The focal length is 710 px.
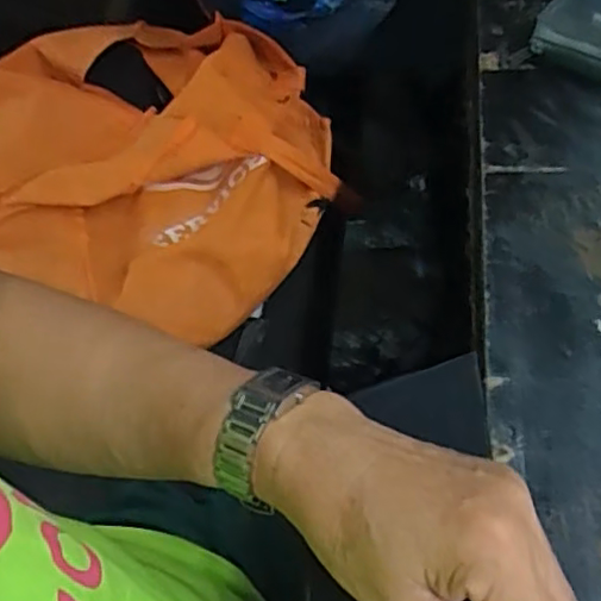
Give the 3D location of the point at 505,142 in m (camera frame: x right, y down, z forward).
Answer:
(0.121, -0.093, 0.408)

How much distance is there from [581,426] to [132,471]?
20.6 centimetres

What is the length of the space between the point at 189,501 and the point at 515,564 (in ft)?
0.944

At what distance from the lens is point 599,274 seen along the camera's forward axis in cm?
35.6

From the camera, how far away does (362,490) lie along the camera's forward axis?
0.253 m

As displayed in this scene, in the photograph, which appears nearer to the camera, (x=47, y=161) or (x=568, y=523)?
(x=568, y=523)

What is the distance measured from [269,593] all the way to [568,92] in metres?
0.349

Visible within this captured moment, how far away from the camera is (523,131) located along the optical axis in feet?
1.347

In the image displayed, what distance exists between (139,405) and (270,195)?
1.178 ft

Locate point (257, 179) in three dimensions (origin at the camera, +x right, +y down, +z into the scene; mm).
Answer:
(-34, -104, 629)

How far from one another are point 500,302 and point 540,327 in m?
0.025

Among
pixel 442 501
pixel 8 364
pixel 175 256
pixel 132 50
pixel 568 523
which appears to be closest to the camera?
pixel 442 501

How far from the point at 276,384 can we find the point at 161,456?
60 mm

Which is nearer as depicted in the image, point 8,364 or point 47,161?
point 8,364

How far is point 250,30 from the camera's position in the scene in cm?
71.3

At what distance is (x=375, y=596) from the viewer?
0.246 metres

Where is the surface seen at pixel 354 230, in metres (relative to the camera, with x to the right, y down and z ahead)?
(0.099, -0.125, 1.282)

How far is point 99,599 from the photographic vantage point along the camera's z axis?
23.1 centimetres

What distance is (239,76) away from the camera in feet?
2.187

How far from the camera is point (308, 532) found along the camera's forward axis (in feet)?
0.859

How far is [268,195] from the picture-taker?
0.636 m

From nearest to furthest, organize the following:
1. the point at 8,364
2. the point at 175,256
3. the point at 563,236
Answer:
1. the point at 8,364
2. the point at 563,236
3. the point at 175,256

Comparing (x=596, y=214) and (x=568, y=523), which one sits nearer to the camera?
(x=568, y=523)
